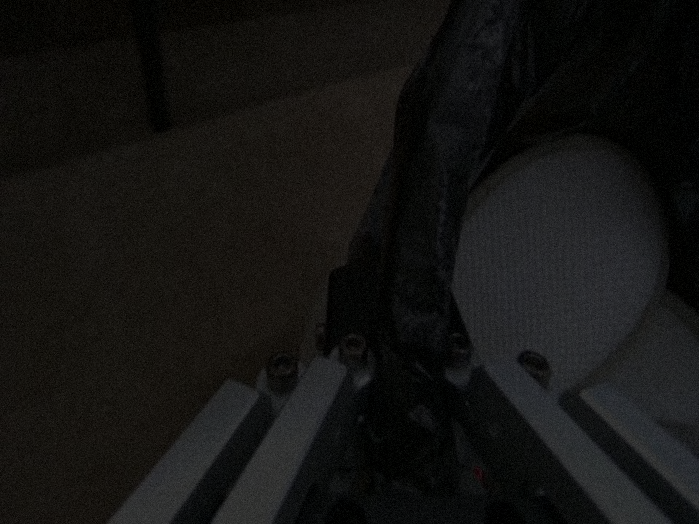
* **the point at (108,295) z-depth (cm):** 39
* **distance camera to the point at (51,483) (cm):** 33
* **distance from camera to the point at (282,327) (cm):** 45
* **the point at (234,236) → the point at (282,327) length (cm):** 11
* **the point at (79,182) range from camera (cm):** 41
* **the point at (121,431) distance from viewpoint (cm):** 36
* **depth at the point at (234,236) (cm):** 46
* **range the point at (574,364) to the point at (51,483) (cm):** 43
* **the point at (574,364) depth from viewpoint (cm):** 19
